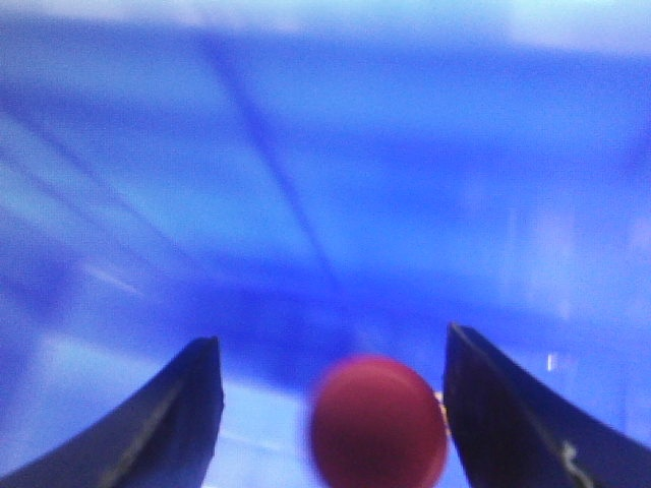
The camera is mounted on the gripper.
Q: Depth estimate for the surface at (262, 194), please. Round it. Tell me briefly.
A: Roughly 5 in from the viewpoint.
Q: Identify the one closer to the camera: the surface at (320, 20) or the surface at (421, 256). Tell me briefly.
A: The surface at (320, 20) is nearer the lens.
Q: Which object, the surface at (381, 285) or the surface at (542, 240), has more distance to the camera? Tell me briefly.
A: The surface at (381, 285) is further.
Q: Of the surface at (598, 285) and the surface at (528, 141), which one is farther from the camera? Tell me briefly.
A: The more distant is the surface at (598, 285).
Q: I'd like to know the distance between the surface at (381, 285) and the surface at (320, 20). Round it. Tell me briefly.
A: Just about 4 in.
